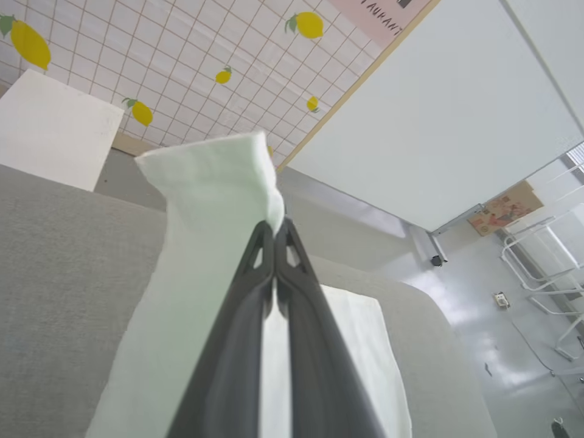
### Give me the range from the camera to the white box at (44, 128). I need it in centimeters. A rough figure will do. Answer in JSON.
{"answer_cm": 52}

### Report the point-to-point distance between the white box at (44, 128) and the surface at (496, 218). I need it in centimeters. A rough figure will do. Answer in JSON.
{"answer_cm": 288}

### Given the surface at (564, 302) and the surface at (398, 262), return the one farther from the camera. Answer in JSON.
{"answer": "surface at (564, 302)"}

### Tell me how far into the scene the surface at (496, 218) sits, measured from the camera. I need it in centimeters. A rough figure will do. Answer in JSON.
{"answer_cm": 251}

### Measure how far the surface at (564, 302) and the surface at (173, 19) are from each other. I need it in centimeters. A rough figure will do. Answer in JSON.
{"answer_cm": 350}

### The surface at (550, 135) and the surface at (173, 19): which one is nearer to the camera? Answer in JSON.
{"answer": "surface at (173, 19)"}

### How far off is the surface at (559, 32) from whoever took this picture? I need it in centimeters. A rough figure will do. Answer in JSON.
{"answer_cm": 89}

